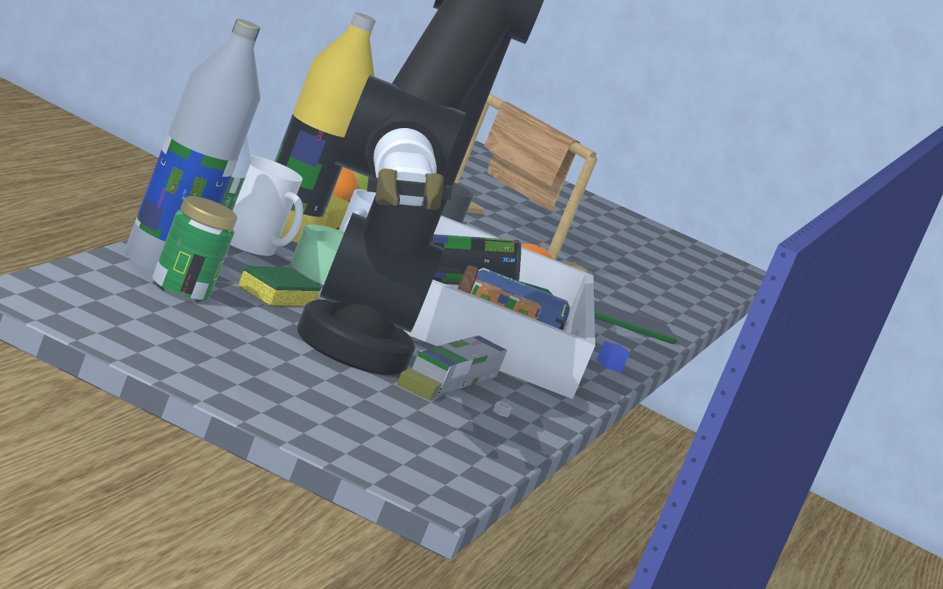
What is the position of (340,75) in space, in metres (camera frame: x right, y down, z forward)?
(-0.171, -0.287, 3.307)

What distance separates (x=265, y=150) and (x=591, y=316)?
3150mm

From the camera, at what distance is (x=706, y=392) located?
5924mm

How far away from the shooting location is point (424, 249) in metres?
2.940

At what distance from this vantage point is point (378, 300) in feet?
9.600

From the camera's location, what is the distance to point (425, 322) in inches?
123.84

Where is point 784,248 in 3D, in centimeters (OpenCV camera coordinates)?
(29.6, -4.4, 238.8)

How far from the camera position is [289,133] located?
10.985 feet

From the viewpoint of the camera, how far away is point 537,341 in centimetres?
314.5

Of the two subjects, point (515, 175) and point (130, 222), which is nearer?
point (515, 175)

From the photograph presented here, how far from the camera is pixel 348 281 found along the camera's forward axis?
2.920 metres

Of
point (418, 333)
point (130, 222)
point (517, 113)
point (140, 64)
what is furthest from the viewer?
point (140, 64)

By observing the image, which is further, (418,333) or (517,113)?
(517,113)

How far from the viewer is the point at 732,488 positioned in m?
2.873

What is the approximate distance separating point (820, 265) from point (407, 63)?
1.714 ft

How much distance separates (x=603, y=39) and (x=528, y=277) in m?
2.530

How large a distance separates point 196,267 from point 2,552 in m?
1.052
